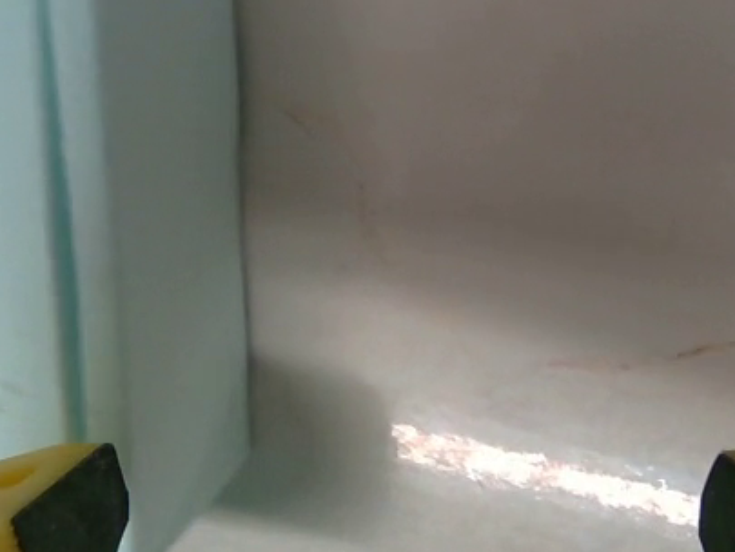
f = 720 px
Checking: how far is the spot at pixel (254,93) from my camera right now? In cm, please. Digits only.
12.9
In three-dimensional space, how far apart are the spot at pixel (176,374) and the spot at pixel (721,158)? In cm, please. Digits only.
9.1
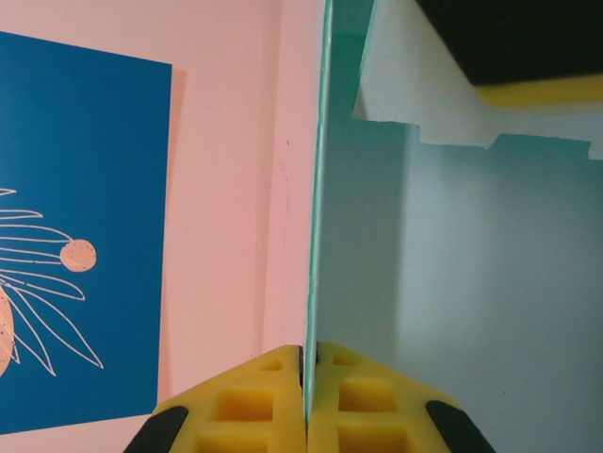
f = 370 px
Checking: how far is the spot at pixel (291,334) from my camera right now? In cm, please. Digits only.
38.1
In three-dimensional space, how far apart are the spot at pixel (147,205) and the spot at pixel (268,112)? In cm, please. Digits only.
19.0
